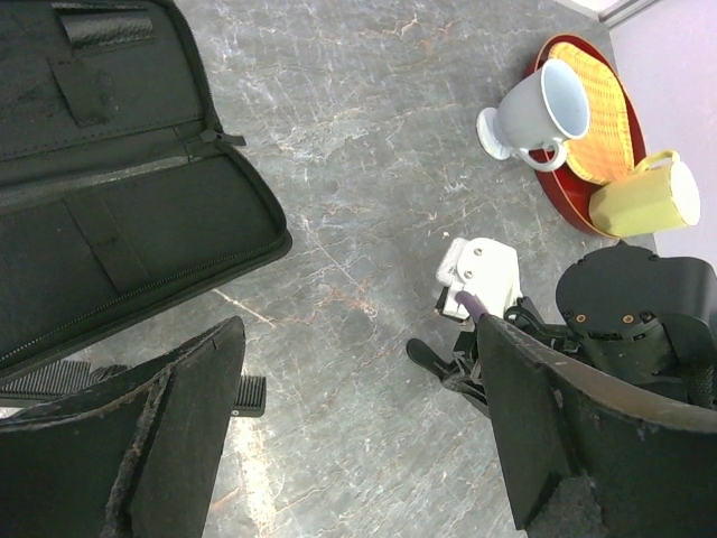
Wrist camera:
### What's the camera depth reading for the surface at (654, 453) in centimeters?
Close to 5.8 cm.

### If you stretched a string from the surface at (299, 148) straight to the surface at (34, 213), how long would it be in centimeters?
Around 19.6 cm, point to point.

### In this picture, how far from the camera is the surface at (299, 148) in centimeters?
Roughly 37.3 cm.

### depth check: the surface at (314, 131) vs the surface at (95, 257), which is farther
The surface at (314, 131), it's more distant.

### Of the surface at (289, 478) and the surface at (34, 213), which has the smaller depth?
The nearer one is the surface at (34, 213).

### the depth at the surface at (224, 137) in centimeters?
The depth is 33.0 cm.

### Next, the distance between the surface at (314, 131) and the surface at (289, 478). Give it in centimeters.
It's about 28.2 cm.

